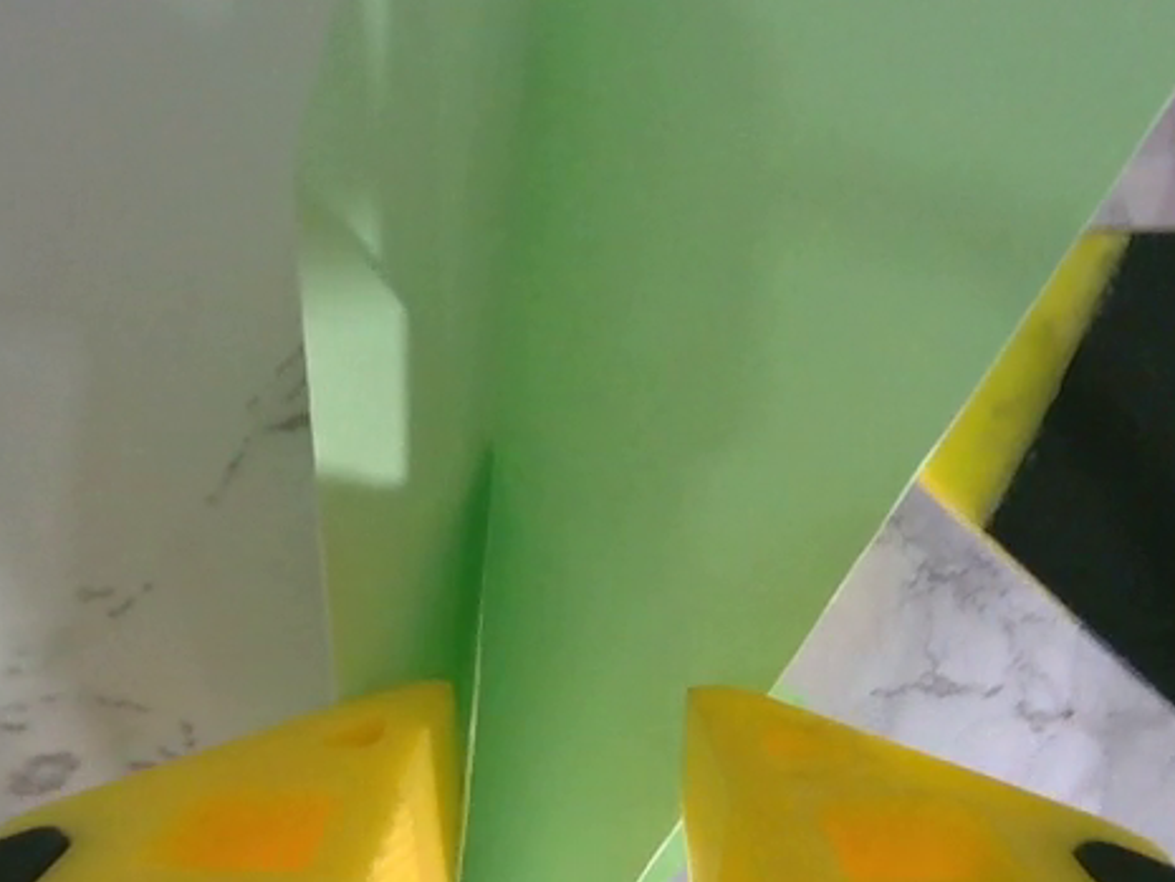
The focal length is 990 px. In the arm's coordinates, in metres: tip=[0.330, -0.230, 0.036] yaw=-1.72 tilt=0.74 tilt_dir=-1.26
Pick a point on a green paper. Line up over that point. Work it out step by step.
Green paper: pixel (713, 130)
Spot straight below the gripper: (448, 656)
Gap right in the image ≈ 0.028 m
Gap up in the image ≈ 0.058 m
Image right, in the arm's axes = (cos(yaw), sin(yaw)) = (cos(-1.72), sin(-1.72)) = (-0.149, -0.989)
Image up, in the arm's axes = (-sin(yaw), cos(yaw)) = (0.989, -0.149)
Move = gap right × image right + gap up × image up = 0.028 × (-0.149, -0.989) + 0.058 × (0.989, -0.149) = (0.053, -0.036) m
New position = tip + move = (0.330, -0.230) + (0.053, -0.036) = (0.383, -0.266) m
Distance to move = √(0.053² + (-0.036)²) = 0.064 m
Already lined up (within 0.02 m)? 0.064 ≥ 0.02, so no
